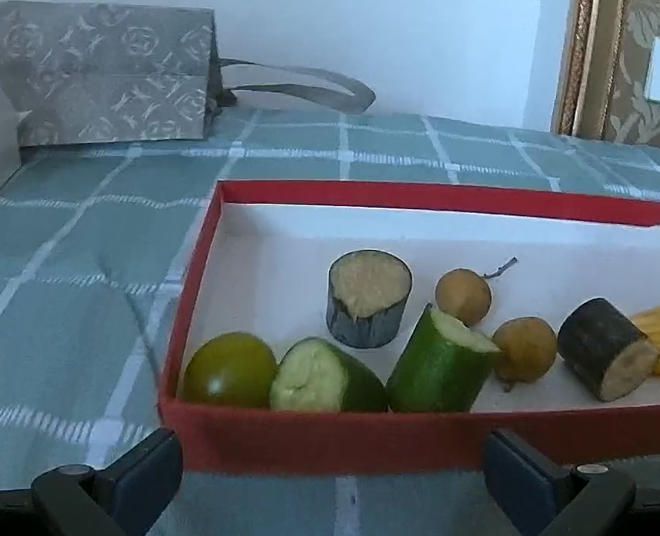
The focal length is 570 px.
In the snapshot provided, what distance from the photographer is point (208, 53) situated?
465 millimetres

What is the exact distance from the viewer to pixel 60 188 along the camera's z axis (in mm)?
398

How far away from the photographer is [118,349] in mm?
242

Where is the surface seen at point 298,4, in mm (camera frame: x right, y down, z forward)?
(-43, -351, 712)

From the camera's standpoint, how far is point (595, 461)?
0.192m

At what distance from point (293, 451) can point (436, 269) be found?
16.4cm

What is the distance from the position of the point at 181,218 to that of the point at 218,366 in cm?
19.0

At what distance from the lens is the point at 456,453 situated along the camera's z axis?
0.608ft

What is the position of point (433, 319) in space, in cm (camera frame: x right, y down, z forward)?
(3.7, 1.8, 20.1)

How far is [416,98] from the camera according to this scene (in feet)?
2.541

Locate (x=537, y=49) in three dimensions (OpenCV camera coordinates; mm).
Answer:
(288, -309, 729)

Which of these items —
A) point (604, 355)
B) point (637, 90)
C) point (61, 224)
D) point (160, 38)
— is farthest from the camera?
point (637, 90)

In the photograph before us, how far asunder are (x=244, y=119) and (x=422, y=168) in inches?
7.84

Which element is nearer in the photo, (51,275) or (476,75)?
(51,275)

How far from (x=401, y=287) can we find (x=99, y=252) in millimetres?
182

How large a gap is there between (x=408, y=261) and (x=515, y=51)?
0.563 m

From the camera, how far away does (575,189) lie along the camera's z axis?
465mm

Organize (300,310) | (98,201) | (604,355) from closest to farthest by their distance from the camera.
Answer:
(604,355) → (300,310) → (98,201)

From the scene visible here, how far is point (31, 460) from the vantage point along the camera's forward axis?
182 mm

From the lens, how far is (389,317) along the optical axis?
0.779ft

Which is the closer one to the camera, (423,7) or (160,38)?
(160,38)

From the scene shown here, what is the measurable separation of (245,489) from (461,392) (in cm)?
8.2

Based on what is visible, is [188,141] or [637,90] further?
[637,90]
